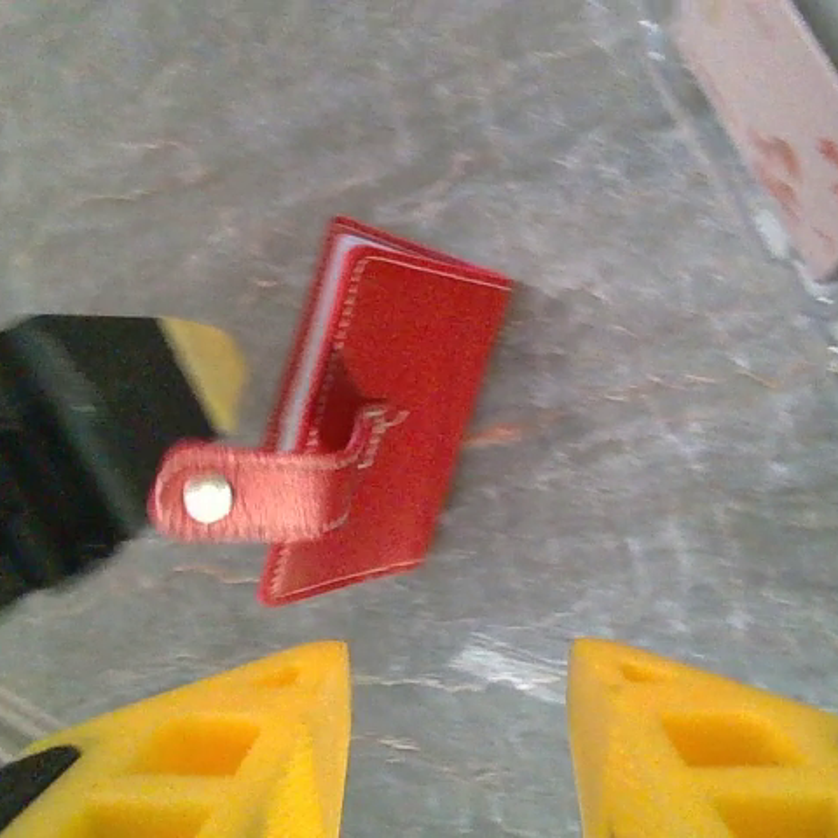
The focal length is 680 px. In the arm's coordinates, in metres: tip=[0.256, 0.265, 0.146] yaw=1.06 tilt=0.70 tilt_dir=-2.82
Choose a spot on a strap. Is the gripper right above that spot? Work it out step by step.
Strap: at (283, 496)
Spot straight below the gripper: (688, 529)
Error right in the picture ≈ -0.055 m
Error up in the picture ≈ 0.018 m
Picture right, in the arm's axes = (cos(yaw), sin(yaw)) = (cos(1.06), sin(1.06)) = (0.489, 0.872)
Picture up, in the arm's axes = (-sin(yaw), cos(yaw)) = (-0.872, 0.489)
Move = error right · picture right + error up · picture up = -0.055 · (0.489, 0.872) + 0.018 · (-0.872, 0.489) = (-0.043, -0.039) m
Target = tip + move = (0.256, 0.265) + (-0.043, -0.039) = (0.213, 0.226) m
Distance to move = √((-0.043)² + (-0.039)²) = 0.058 m
Lined up (within 0.02 m)? 0.058 ≥ 0.02, so no
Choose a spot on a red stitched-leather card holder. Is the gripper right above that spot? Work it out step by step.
Red stitched-leather card holder: at (376, 426)
Spot straight below the gripper: (688, 529)
Error right in the picture ≈ -0.067 m
Error up in the picture ≈ 0.031 m
Picture right, in the arm's axes = (cos(yaw), sin(yaw)) = (cos(1.06), sin(1.06)) = (0.489, 0.872)
Picture up, in the arm's axes = (-sin(yaw), cos(yaw)) = (-0.872, 0.489)
Move = error right · picture right + error up · picture up = -0.067 · (0.489, 0.872) + 0.031 · (-0.872, 0.489) = (-0.060, -0.043) m
Target = tip + move = (0.256, 0.265) + (-0.060, -0.043) = (0.196, 0.222) m
Distance to move = √((-0.060)² + (-0.043)²) = 0.074 m
Lined up (within 0.02 m)? 0.074 ≥ 0.02, so no
